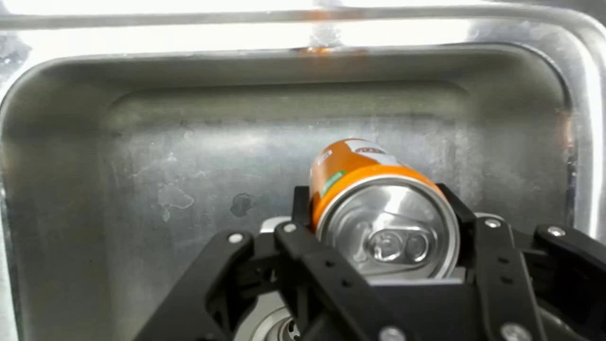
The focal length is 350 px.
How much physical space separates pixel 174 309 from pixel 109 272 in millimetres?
275

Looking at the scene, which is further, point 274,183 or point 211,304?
point 274,183

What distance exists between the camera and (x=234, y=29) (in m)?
0.193

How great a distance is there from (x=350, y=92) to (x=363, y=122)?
0.103 ft

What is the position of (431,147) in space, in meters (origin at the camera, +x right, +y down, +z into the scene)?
(0.122, -0.024, 0.337)

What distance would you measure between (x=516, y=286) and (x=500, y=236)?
0.033 metres

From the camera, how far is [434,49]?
20.6cm

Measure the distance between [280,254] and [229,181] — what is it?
0.745ft

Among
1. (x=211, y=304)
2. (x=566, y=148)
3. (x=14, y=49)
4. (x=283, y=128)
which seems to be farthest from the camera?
(x=283, y=128)

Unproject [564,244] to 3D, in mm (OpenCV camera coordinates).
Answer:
(83, 23, 111)

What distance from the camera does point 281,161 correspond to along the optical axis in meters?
0.334

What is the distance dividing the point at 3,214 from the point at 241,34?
172 millimetres

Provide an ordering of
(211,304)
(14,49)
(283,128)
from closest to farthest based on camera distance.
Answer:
1. (211,304)
2. (14,49)
3. (283,128)

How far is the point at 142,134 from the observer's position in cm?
31.9

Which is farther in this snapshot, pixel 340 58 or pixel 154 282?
pixel 154 282

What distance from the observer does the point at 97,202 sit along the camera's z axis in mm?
297

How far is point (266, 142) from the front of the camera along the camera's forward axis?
33.1 centimetres

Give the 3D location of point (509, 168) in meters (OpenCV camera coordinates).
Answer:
(0.168, -0.002, 0.287)

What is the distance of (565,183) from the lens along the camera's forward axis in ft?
0.771

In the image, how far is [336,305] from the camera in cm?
8.1

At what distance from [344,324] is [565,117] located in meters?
0.231

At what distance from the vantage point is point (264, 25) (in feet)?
0.634
